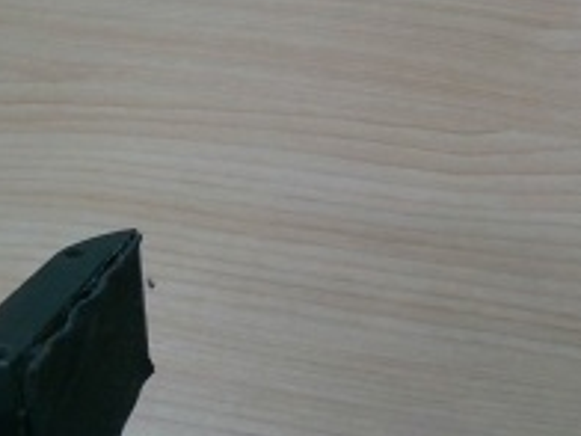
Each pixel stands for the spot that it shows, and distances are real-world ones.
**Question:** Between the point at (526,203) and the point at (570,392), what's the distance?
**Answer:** approximately 0.059 m

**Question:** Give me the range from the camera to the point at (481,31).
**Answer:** approximately 0.239 m

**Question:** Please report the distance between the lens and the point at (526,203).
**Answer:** approximately 0.181 m

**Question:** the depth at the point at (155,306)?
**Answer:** approximately 0.174 m

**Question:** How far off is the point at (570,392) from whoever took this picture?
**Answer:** approximately 0.142 m

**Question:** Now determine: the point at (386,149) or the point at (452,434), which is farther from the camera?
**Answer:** the point at (386,149)

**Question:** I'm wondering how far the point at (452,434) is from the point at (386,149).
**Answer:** approximately 0.094 m

